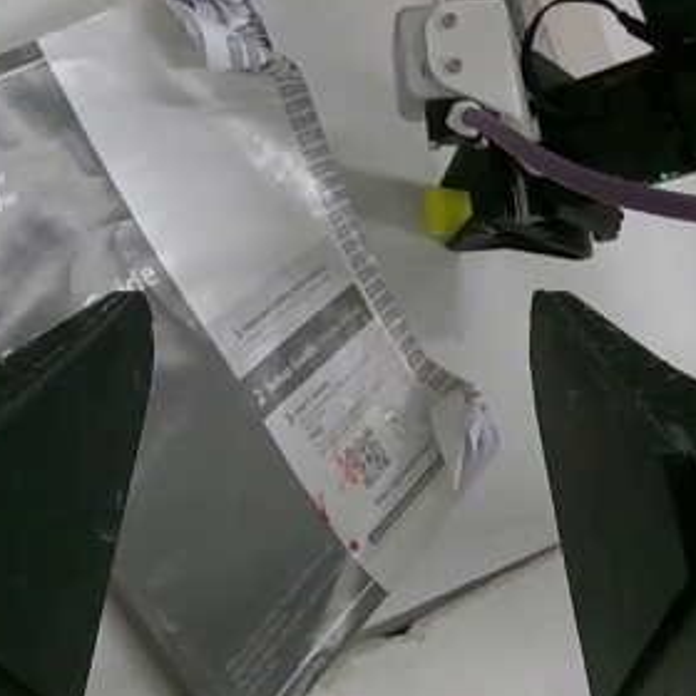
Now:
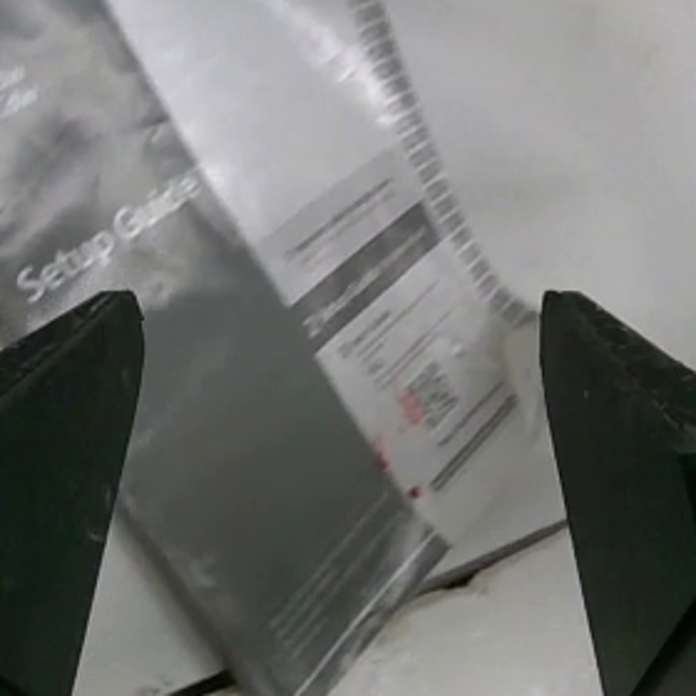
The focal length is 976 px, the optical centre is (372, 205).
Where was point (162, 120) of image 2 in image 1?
[125, 217]
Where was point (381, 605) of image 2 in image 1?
[326, 648]
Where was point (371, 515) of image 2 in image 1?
[316, 566]
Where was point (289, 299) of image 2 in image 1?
[239, 372]
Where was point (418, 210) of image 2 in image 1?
[352, 291]
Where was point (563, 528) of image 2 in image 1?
[493, 577]
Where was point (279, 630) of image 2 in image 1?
[235, 671]
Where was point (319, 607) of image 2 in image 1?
[270, 650]
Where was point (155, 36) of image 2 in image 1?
[118, 144]
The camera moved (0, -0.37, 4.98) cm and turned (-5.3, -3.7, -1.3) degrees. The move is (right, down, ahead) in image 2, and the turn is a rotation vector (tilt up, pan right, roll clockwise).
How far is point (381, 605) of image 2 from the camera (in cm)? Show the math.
Match in image 1: (326, 648)
Lens distortion: small
Without the rotation = (326, 648) rotated by (5.3, 3.7, 1.3) degrees = (381, 542)
Shift in y = 542 - 605 = -63 px
Pixels from centre = 542 - 205 = 337 px
Depth = (focal length × move down - pixels from centre × move ahead) / shift = (976 × (-0.37) - 337 × 4.98) / (-63) = (-361.12 - 1678.26) / (-63) = -2039.38 / (-63) = 32.4 cm
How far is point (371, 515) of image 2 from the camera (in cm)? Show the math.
Match in image 1: (316, 566)
Lens distortion: small
Without the rotation = (316, 566) rotated by (5.3, 3.7, 1.3) degrees = (373, 465)
Shift in y = 465 - 515 = -50 px
Pixels from centre = 465 - 205 = 260 px
Depth = (focal length × move down - pixels from centre × move ahead) / shift = (976 × (-0.37) - 260 × 4.98) / (-50) = (-361.12 - 1294.8) / (-50) = -1655.92 / (-50) = 33.1 cm
